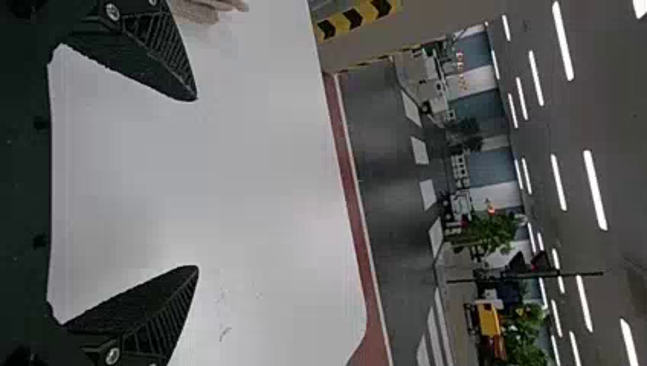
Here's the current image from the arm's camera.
> What is the distance between the camera and the surface at (603, 331)? In metres, please. Number only.
6.17
> What is the depth value of the surface at (77, 285)? In metres, please. Number only.
0.19
> How far from the camera would you say the surface at (319, 78) is? In metres, please. Number only.
0.56
> How far do you reckon the surface at (435, 221) is from the surface at (341, 214)? In metres, please. Number only.
7.39
> How far are the surface at (501, 295) and the surface at (603, 331) from each other? In metres, please. Number only.
5.00
> what's the real distance the surface at (389, 281) to the surface at (319, 78)
In metres, please. Number only.
3.39
> Give me the range from the camera to the surface at (435, 221). In metres, please. Number only.
7.48
> Ranking the surface at (501, 295) and the surface at (389, 281) by distance from the camera, which comes out farther?
surface at (501, 295)
